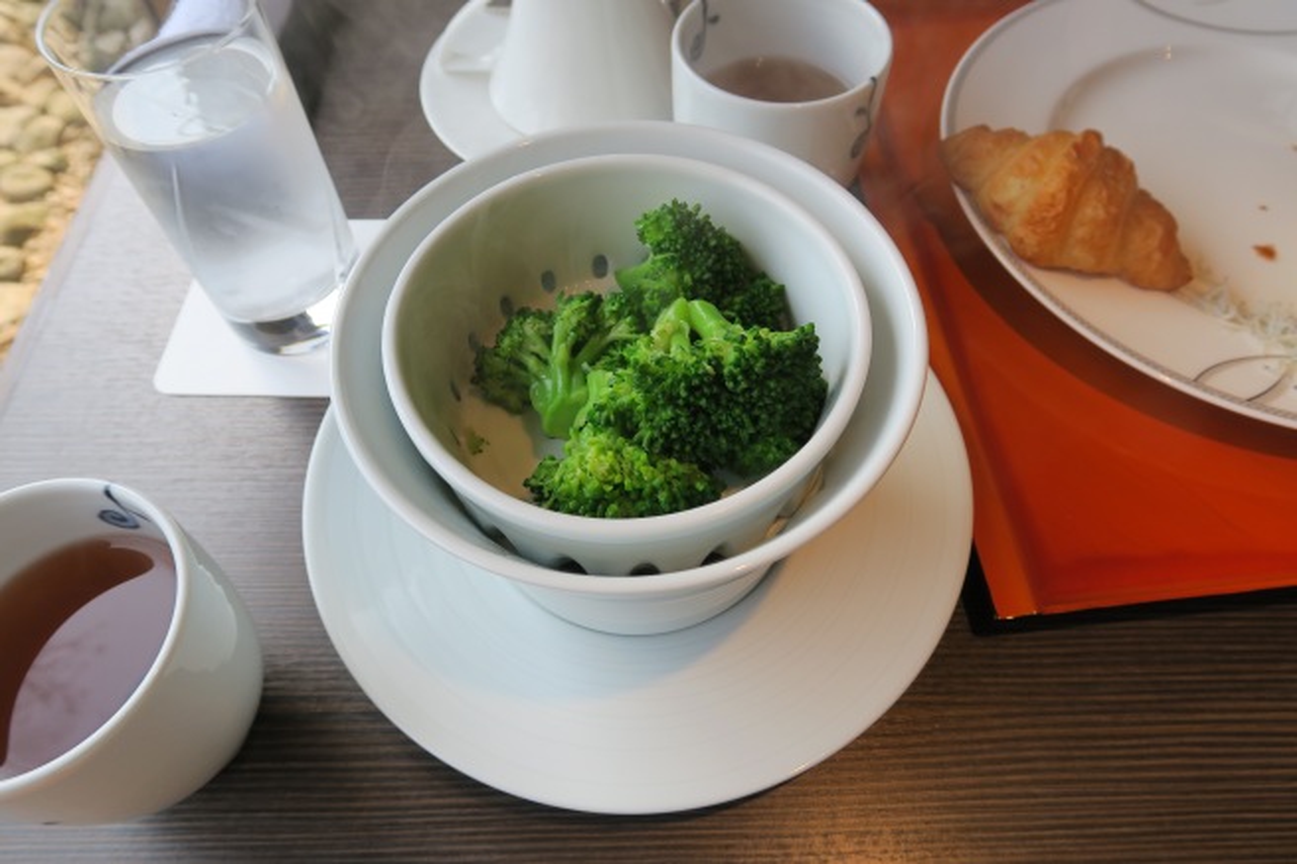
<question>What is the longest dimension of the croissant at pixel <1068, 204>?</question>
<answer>approximately 0.100 metres</answer>
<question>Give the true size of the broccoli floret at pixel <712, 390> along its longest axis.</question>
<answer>approximately 0.061 metres</answer>
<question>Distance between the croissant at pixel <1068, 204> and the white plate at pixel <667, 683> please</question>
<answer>approximately 0.232 metres</answer>
